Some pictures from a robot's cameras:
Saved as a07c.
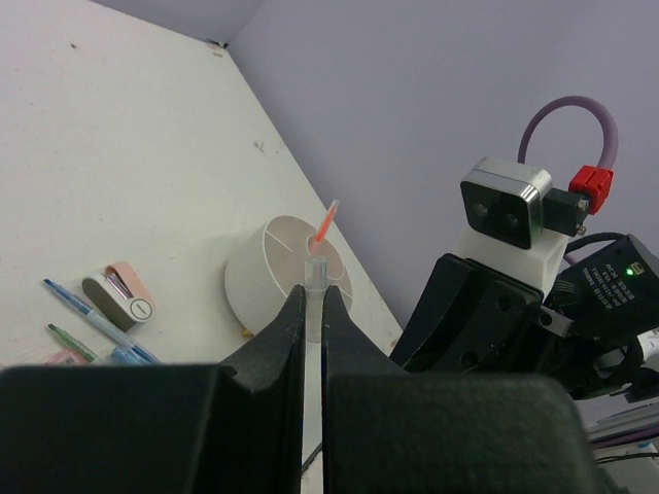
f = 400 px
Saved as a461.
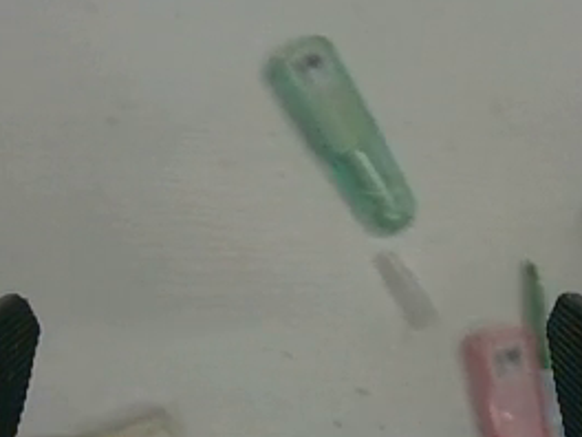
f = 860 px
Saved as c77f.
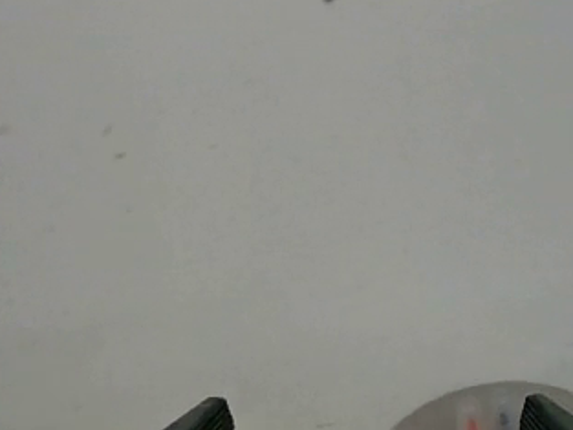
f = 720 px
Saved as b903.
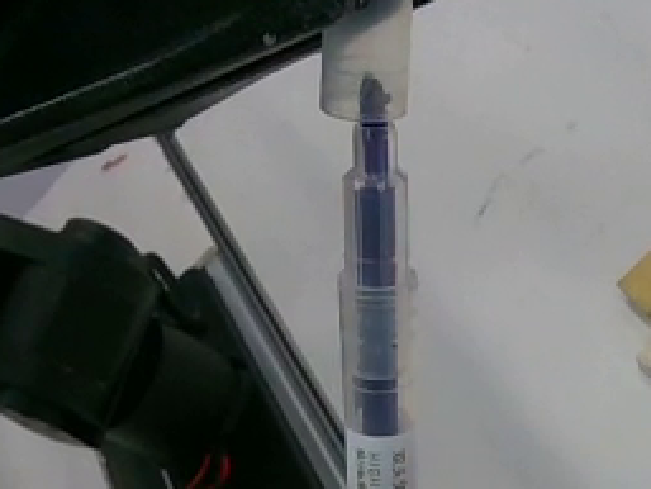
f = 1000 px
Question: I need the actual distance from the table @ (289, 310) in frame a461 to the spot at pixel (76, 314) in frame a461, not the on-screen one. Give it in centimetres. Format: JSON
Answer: {"estimate_cm": 8.1}

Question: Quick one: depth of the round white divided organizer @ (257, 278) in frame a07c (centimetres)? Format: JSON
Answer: {"estimate_cm": 43.3}

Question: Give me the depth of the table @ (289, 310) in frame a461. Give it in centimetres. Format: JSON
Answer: {"estimate_cm": 34.0}

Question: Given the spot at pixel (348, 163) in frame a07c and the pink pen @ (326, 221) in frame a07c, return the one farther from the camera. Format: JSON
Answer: {"estimate": "spot at pixel (348, 163) in frame a07c"}

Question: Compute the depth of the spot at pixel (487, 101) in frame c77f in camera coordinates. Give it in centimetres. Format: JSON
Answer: {"estimate_cm": 47.4}

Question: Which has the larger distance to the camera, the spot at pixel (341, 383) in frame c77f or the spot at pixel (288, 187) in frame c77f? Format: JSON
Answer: {"estimate": "spot at pixel (288, 187) in frame c77f"}

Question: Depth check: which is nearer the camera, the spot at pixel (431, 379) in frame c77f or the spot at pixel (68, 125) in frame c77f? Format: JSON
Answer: {"estimate": "spot at pixel (431, 379) in frame c77f"}

